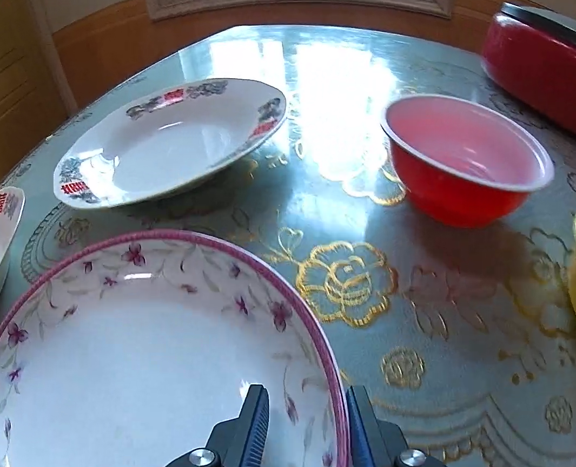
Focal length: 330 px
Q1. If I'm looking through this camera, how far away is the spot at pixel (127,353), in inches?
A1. 5.9 in

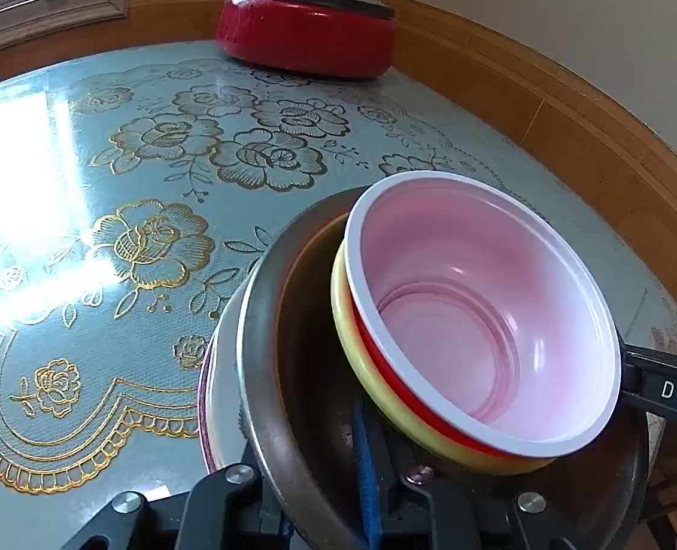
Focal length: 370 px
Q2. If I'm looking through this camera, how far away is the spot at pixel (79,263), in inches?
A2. 7.7 in

